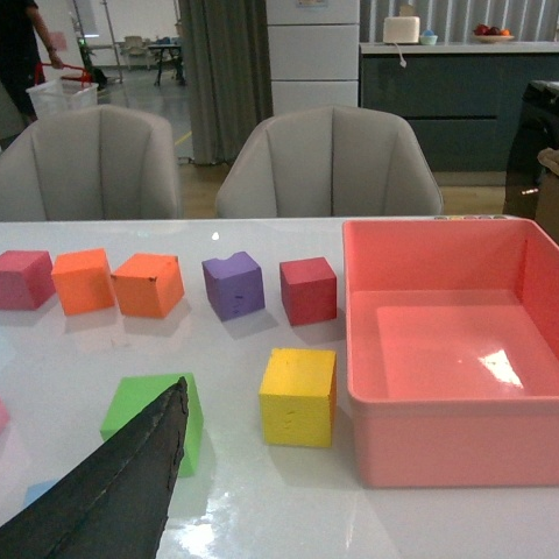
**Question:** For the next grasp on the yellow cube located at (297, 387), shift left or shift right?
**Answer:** Left, I think.

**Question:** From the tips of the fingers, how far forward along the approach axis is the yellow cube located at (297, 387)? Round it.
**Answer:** 9 inches ahead.

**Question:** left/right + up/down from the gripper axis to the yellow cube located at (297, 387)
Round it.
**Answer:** Move the gripper 1 inch left and 8 inches down.

